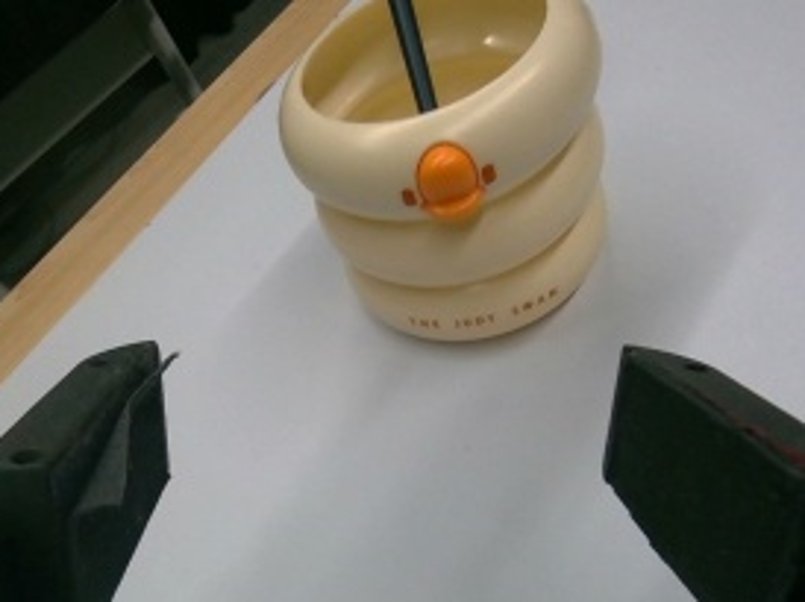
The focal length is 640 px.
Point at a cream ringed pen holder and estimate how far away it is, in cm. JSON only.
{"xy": [459, 198], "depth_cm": 17.8}
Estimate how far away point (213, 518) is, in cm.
24.4
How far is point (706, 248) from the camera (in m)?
0.233
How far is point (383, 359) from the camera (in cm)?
25.8
